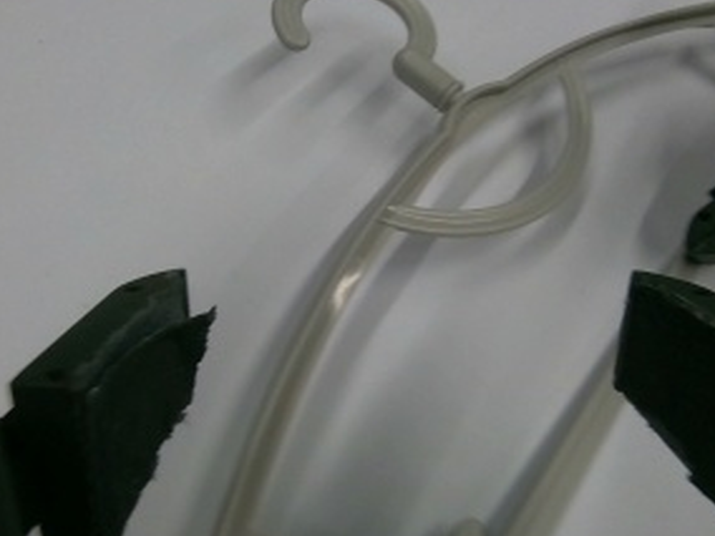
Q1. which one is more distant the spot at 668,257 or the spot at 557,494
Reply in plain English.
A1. Of the spot at 668,257 and the spot at 557,494, the one with the larger depth is the spot at 668,257.

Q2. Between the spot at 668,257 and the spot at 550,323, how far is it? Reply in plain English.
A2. Going straight from the spot at 550,323 to the spot at 668,257 covers 6.1 cm.

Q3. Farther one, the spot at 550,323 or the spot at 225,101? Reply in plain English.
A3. Between the spot at 550,323 and the spot at 225,101, the greater distance from the camera belongs to the spot at 225,101.

